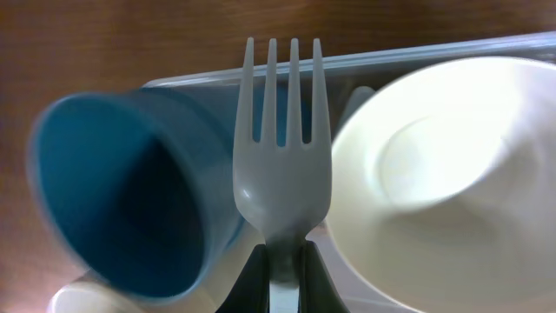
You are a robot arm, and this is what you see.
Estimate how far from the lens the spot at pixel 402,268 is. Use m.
0.216 metres

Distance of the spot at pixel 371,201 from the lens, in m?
0.244 metres

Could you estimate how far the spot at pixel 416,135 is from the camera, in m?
0.225 metres

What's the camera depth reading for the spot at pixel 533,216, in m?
0.194 metres

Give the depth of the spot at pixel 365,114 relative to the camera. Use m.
0.184 metres

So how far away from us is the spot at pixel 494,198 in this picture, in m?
0.215 metres

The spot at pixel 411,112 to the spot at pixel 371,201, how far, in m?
0.081 metres

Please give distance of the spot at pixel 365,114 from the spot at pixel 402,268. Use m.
0.125 metres

